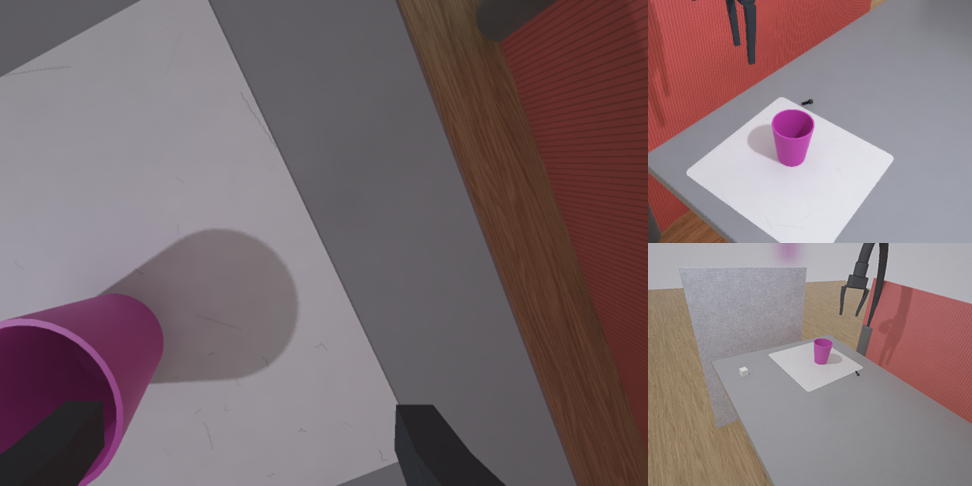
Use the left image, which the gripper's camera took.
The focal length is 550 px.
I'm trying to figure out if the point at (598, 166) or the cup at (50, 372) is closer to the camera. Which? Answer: cup at (50, 372)
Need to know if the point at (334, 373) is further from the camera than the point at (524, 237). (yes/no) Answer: no
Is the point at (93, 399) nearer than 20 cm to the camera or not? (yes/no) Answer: no
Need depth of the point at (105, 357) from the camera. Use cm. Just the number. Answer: 23.5
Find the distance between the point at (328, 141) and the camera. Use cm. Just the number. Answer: 31.2
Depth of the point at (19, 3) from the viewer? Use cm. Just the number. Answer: 30.4
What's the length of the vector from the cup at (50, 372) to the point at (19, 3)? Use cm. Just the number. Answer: 21.1
